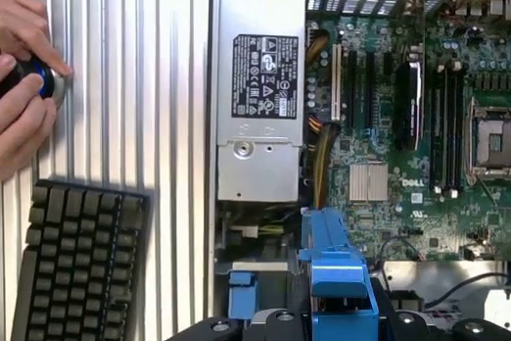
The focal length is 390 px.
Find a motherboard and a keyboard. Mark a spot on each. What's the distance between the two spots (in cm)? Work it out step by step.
Motherboard: at (454, 157), depth ≈ 45.3 cm
Keyboard: at (72, 285), depth ≈ 42.8 cm
Offset in the image plane ≈ 46.0 cm
Depth offset = 45.3 − 42.8 = 2.5 cm
Distance = √(offset in the image plane² + depth offset²) = √(46.0² + 2.5²) = 46.1 cm
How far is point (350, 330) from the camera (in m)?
0.111
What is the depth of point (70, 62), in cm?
45.4
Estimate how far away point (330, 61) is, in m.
0.445
